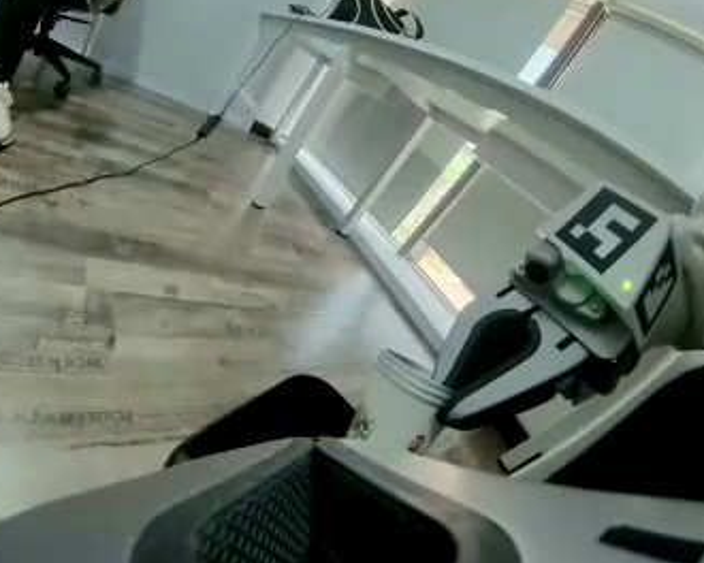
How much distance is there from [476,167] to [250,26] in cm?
161.0

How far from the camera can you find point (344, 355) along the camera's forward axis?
2.785 feet

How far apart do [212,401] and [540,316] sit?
1.620 ft

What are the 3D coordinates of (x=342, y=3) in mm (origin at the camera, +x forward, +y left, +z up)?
(1259, 10, 1323)

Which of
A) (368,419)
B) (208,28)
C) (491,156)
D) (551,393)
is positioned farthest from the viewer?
(208,28)

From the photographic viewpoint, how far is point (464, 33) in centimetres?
148.6

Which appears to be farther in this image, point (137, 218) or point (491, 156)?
point (491, 156)

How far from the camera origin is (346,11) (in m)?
1.279

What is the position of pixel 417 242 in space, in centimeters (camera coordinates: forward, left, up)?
(158.8, -32.3, 19.5)

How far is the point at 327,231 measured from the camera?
1.493m

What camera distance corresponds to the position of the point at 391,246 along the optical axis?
1690 millimetres

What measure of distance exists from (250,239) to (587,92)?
58.68 inches

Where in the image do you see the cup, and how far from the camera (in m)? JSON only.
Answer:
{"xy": [404, 387], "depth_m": 0.211}

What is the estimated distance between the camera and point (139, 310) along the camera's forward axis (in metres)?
0.519

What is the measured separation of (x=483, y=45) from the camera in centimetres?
140.8

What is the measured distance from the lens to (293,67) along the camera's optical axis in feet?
6.505

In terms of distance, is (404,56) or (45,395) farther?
(404,56)

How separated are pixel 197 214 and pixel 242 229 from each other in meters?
0.157
